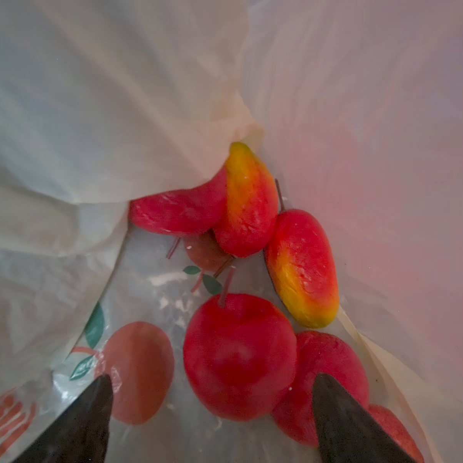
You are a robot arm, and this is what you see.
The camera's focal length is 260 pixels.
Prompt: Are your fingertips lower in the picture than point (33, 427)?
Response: No.

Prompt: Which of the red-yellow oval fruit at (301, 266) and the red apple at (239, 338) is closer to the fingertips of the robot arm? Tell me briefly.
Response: That would be the red apple.

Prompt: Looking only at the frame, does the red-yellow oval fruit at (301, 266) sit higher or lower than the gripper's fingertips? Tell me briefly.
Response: The red-yellow oval fruit at (301, 266) is higher in the frame.

